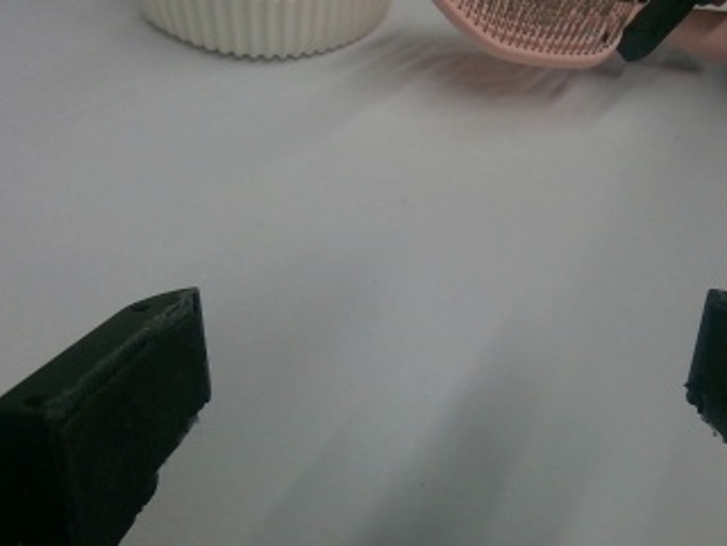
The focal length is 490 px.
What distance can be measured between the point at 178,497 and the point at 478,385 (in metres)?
0.093

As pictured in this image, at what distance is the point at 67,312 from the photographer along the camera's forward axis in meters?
0.162

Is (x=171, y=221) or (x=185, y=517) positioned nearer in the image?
(x=185, y=517)

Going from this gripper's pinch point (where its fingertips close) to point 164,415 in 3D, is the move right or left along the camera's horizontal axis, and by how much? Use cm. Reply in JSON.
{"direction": "left", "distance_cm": 4.9}

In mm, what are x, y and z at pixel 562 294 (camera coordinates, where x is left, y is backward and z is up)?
(-78, -187, -8)

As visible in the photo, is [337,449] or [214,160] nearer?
[337,449]

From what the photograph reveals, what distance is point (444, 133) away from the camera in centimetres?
24.1

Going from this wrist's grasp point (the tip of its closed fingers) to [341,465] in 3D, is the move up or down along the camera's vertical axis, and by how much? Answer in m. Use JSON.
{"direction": "down", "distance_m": 0.047}

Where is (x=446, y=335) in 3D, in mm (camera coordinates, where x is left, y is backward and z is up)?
(-29, -171, -22)

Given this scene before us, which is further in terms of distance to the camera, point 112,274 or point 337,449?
point 112,274

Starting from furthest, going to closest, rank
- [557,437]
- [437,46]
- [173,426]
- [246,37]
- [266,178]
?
1. [437,46]
2. [246,37]
3. [266,178]
4. [557,437]
5. [173,426]

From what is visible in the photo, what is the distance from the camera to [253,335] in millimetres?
163

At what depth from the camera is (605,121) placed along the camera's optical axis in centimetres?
26.6

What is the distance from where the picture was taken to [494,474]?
0.469 ft

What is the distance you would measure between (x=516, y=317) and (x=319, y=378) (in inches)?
2.97

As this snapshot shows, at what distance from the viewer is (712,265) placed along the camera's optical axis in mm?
206

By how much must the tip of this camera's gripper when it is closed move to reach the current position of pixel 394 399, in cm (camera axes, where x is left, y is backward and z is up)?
(0.9, -4.2, -3.2)

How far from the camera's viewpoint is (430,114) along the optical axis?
248 mm

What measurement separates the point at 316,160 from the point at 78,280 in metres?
0.102

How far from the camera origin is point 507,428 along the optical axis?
5.98 inches

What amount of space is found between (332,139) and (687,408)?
0.178 m

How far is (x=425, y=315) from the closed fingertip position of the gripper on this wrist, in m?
0.063

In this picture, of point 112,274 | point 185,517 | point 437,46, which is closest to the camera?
point 185,517

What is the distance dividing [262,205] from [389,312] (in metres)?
0.068

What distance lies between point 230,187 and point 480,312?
110 mm

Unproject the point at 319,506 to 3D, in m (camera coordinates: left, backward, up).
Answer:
(0.012, -0.134, -0.063)

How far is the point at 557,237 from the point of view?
20.5cm
